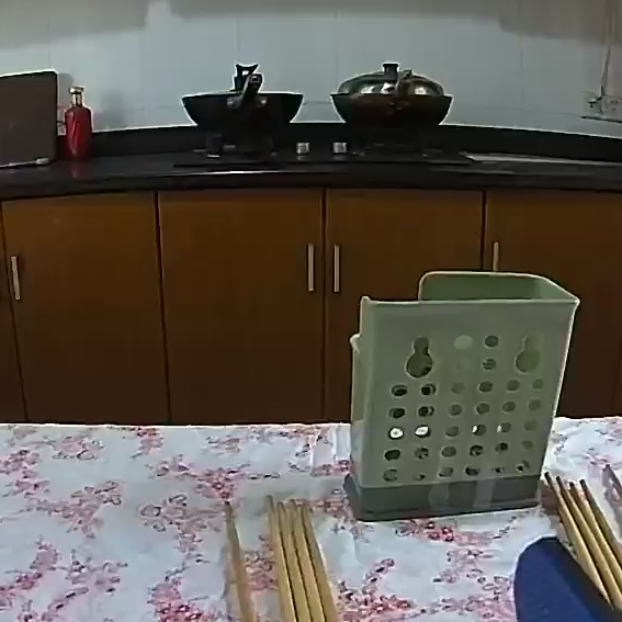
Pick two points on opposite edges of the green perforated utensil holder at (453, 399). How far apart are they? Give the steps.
Actual size ≈ 15.4 cm
Edge pixels: (455, 514), (468, 271)
Size in the image = sqrt((468 - 455)^2 + (514 - 271)^2) = 243 px
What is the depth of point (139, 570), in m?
0.36
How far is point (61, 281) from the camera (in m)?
1.54
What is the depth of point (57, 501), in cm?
43.0
